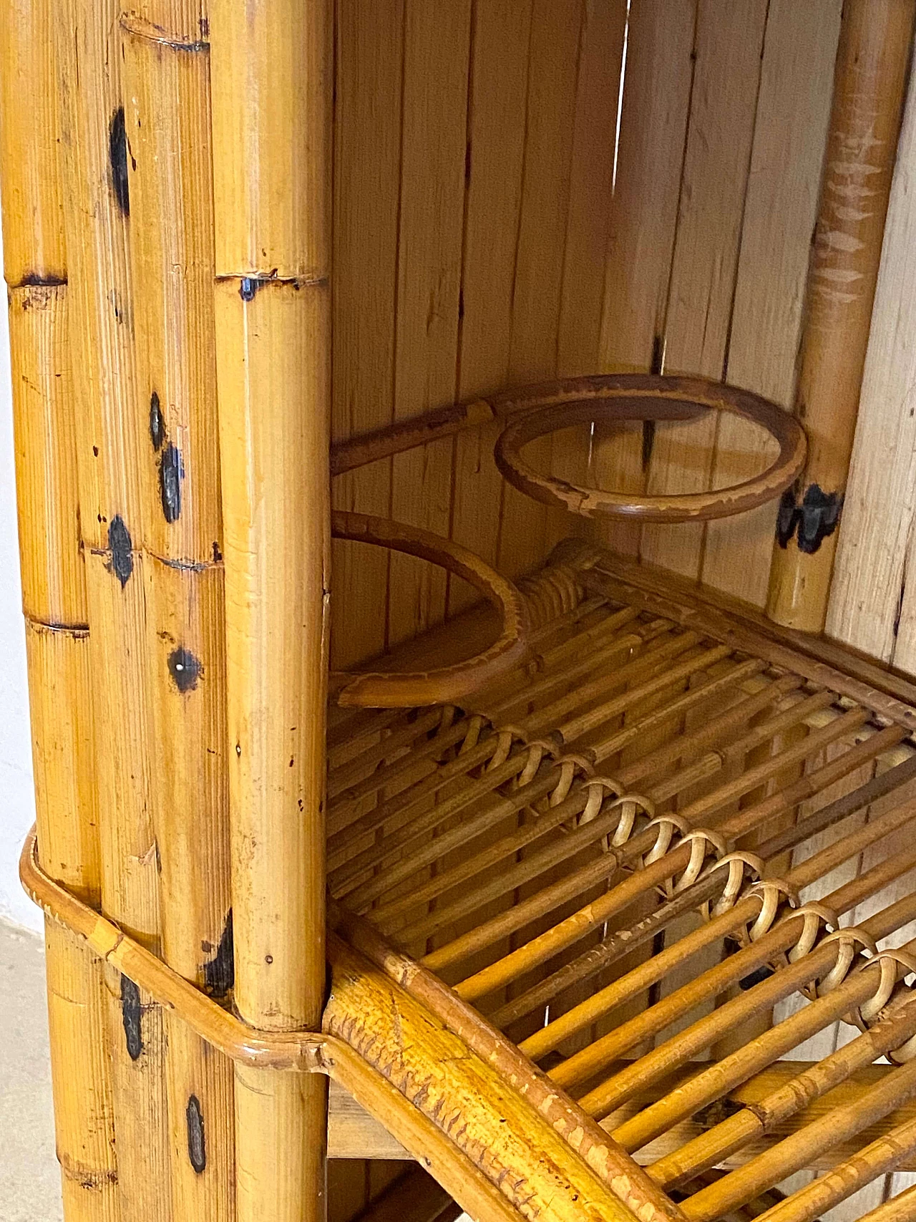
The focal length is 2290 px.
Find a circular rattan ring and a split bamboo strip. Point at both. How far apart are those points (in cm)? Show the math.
Circular rattan ring: pixel (641, 406), depth ≈ 81.3 cm
Split bamboo strip: pixel (182, 565), depth ≈ 61.0 cm
Difference in the image plane ≈ 15.2 cm
Depth difference = 81.3 − 61.0 = 20.3 cm
Straight-line distance = √(difference in the image plane² + depth difference²) = √(15.2² + 20.3²) = 25.4 cm
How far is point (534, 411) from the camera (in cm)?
80.2
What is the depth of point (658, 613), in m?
0.83
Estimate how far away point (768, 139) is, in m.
0.79
